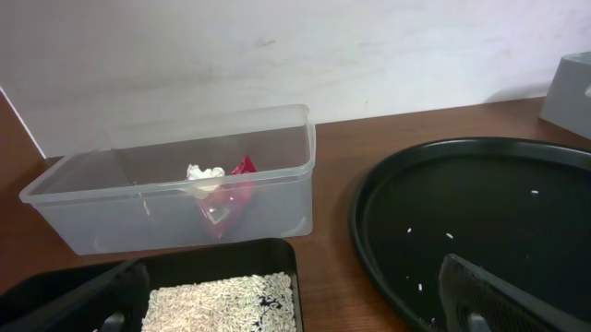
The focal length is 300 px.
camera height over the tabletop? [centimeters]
It's 24.6 cm up.
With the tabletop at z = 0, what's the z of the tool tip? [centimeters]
The drop is 16.9 cm.
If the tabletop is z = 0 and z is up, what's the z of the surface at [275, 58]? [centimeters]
It's 13.9 cm up.
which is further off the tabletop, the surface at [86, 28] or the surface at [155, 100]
The surface at [86, 28] is higher.
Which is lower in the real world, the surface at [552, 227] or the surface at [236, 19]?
It's the surface at [552, 227].
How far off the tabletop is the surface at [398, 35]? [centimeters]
It's 15.2 cm up.
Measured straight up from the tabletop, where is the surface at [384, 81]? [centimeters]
It's 7.0 cm up.
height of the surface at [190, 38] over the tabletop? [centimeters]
It's 19.5 cm up.
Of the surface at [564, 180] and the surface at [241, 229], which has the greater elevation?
It's the surface at [241, 229].
